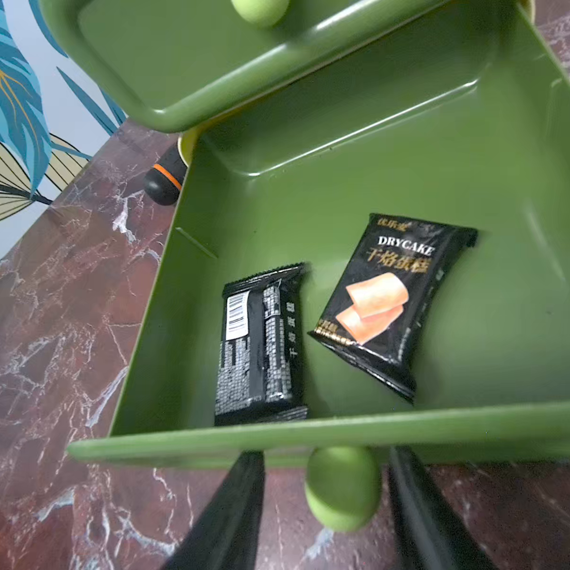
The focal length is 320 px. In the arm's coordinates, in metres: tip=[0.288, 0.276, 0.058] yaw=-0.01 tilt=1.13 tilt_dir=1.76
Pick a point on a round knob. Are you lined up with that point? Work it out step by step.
Round knob: at (340, 488)
Where the gripper would land, going straight down: (327, 463)
Error right in the image ~ 0.003 m
Error up in the image ~ -0.006 m
Image right, in the arm's axes = (cos(yaw), sin(yaw)) = (cos(-0.01), sin(-0.01)) = (1.000, -0.010)
Image up, in the arm's axes = (-sin(yaw), cos(yaw)) = (0.010, 1.000)
Move = error right * image right + error up * image up = 0.003 * (1.000, -0.010) + (-0.006) * (0.010, 1.000) = (0.003, -0.006) m
New position = tip + move = (0.288, 0.276) + (0.003, -0.006) = (0.291, 0.270) m
Distance to move = sqrt(0.003**2 + (-0.006)**2) = 0.007 m
Lined up (within 0.02 m)? 0.007 < 0.02, so yes
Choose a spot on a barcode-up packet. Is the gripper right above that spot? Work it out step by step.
Barcode-up packet: at (259, 345)
Where the gripper would land, going straight down: (327, 463)
Error right in the image ~ -0.048 m
Error up in the image ~ 0.054 m
Image right, in the arm's axes = (cos(yaw), sin(yaw)) = (cos(-0.01), sin(-0.01)) = (1.000, -0.010)
Image up, in the arm's axes = (-sin(yaw), cos(yaw)) = (0.010, 1.000)
Move = error right * image right + error up * image up = -0.048 * (1.000, -0.010) + 0.054 * (0.010, 1.000) = (-0.047, 0.054) m
New position = tip + move = (0.288, 0.276) + (-0.047, 0.054) = (0.241, 0.330) m
Distance to move = sqrt((-0.047)**2 + 0.054**2) = 0.072 m
Lined up (within 0.02 m)? 0.072 >= 0.02, so no
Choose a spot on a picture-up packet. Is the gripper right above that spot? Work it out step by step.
Picture-up packet: at (390, 300)
Where the gripper would land, going straight down: (327, 463)
Error right in the image ~ 0.020 m
Error up in the image ~ 0.061 m
Image right, in the arm's axes = (cos(yaw), sin(yaw)) = (cos(-0.01), sin(-0.01)) = (1.000, -0.010)
Image up, in the arm's axes = (-sin(yaw), cos(yaw)) = (0.010, 1.000)
Move = error right * image right + error up * image up = 0.020 * (1.000, -0.010) + 0.061 * (0.010, 1.000) = (0.021, 0.061) m
New position = tip + move = (0.288, 0.276) + (0.021, 0.061) = (0.309, 0.337) m
Distance to move = sqrt(0.021**2 + 0.061**2) = 0.065 m
Lined up (within 0.02 m)? 0.065 >= 0.02, so no
